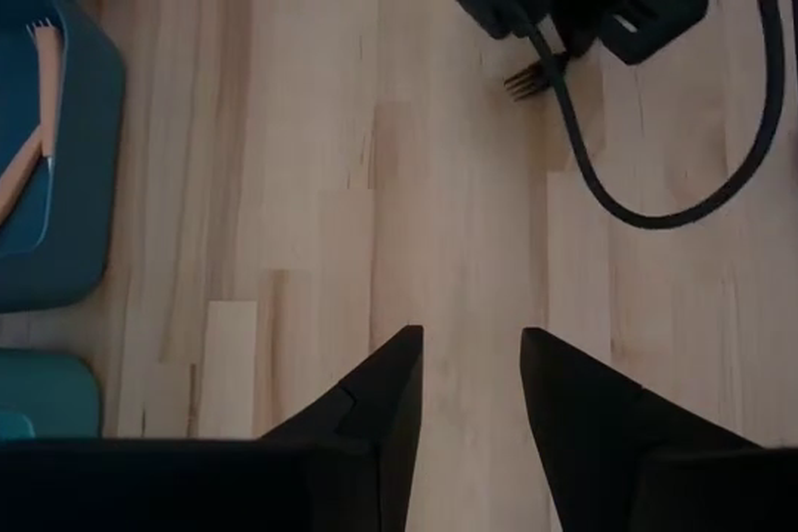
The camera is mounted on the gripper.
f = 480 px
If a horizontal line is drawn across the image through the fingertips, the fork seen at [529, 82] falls above it.
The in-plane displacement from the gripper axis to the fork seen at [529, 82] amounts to 6.5cm to the right and 6.8cm up.
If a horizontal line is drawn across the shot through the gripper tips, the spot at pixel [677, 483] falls below it.
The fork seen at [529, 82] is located 33.6cm from the end effector's fingertips.
